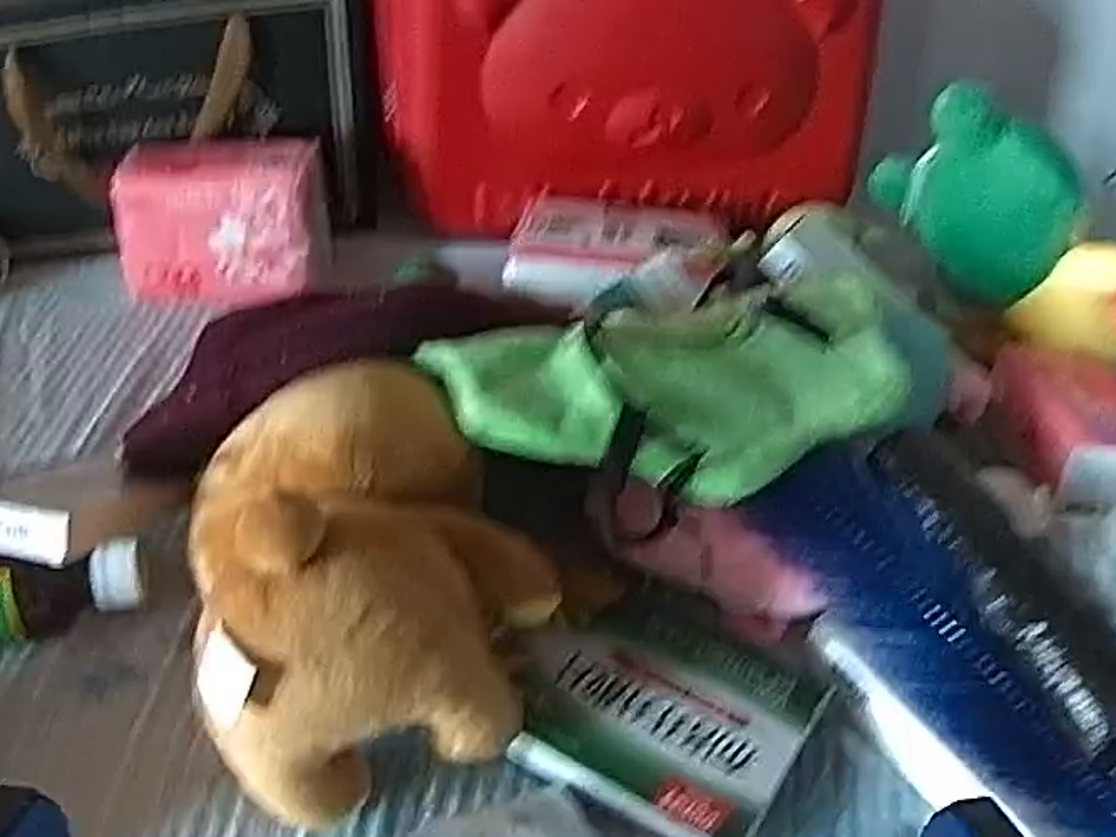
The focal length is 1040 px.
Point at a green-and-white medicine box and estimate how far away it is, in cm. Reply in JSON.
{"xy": [666, 737], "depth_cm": 35.7}
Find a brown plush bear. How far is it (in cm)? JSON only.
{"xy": [353, 576], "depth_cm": 29.4}
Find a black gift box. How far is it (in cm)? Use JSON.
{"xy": [158, 87], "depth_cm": 54.4}
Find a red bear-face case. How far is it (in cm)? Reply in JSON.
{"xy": [623, 44], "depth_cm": 50.9}
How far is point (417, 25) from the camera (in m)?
0.502
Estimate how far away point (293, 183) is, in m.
0.532
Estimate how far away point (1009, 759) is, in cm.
33.2
